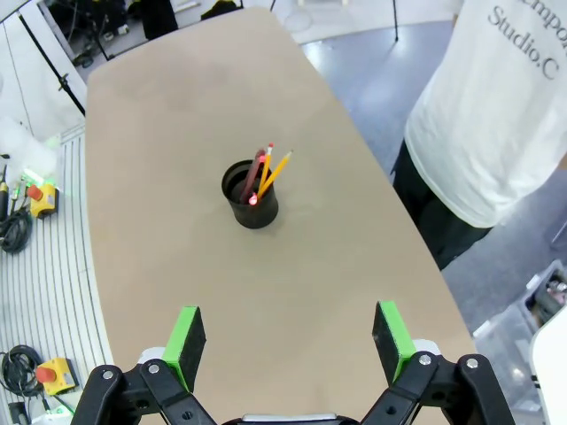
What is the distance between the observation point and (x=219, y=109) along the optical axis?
0.689m

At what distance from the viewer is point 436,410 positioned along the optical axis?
0.422m

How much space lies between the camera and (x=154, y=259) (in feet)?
1.839

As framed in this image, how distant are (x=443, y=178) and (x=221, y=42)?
2.217ft

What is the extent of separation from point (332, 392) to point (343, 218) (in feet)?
0.978

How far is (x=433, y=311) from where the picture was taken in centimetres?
48.7

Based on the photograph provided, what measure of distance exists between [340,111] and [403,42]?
2028mm

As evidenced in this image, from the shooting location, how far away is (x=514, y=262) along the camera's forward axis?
4.648ft

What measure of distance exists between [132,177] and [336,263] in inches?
17.95

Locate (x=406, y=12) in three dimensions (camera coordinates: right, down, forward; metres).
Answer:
(1.094, -1.853, 2.305)

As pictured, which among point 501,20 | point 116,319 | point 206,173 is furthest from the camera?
point 206,173

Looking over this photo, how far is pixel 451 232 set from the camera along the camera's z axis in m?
0.737

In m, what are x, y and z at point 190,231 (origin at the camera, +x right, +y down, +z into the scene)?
(-0.173, 0.021, 0.577)

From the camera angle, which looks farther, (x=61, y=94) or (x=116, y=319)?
(x=61, y=94)

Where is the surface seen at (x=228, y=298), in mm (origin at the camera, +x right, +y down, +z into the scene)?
(-93, 132, 524)

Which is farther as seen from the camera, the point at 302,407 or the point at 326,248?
the point at 326,248

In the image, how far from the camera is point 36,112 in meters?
1.494

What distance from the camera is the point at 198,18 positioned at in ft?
7.983

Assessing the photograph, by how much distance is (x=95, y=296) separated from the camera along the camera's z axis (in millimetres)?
675

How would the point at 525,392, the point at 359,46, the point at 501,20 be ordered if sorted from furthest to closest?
the point at 359,46
the point at 525,392
the point at 501,20

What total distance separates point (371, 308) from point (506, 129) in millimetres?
389

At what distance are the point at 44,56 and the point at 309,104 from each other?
3.335 feet

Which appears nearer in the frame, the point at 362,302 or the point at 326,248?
the point at 362,302
